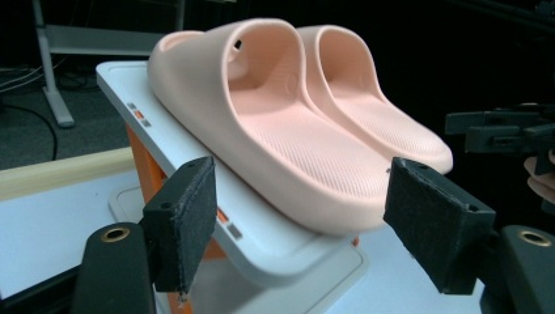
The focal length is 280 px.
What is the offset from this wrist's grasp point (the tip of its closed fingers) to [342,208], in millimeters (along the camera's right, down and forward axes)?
(22, 20, 30)

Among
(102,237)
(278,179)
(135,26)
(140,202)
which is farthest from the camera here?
(135,26)

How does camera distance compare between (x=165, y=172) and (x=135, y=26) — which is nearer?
(x=165, y=172)

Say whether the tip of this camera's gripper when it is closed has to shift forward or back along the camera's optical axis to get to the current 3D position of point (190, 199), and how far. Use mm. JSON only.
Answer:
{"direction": "back", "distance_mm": 38}

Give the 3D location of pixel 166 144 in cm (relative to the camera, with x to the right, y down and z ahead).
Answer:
(-7.2, -0.8, 18.7)

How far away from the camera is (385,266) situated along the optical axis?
0.377 meters

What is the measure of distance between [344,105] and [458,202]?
20.1cm

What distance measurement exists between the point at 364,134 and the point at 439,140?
0.065m

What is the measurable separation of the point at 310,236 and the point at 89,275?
11.8cm

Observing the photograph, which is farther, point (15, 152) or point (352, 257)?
point (15, 152)

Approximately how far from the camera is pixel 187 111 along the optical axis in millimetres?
198

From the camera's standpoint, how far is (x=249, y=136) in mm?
166

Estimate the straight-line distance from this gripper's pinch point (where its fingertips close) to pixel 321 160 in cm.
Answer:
5.1

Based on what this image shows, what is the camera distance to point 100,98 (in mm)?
1759

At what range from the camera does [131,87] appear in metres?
0.239

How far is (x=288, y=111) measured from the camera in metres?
0.216

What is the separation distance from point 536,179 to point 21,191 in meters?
0.583

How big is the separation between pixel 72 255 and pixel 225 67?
255 millimetres

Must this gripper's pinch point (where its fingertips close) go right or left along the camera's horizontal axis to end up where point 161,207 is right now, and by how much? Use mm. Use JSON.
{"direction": "left", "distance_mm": 38}

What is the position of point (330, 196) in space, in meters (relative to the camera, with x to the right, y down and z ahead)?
(0.027, 0.020, 0.143)

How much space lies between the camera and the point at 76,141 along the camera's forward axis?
4.565 feet

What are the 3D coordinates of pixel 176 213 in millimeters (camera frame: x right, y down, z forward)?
(-24, 14, 67)

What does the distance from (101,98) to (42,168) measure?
162.6 cm

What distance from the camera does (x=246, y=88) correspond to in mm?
266

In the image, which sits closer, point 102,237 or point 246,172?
point 102,237

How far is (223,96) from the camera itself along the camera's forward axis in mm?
174

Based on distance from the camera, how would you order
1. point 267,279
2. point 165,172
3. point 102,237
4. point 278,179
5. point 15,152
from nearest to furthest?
1. point 102,237
2. point 267,279
3. point 278,179
4. point 165,172
5. point 15,152
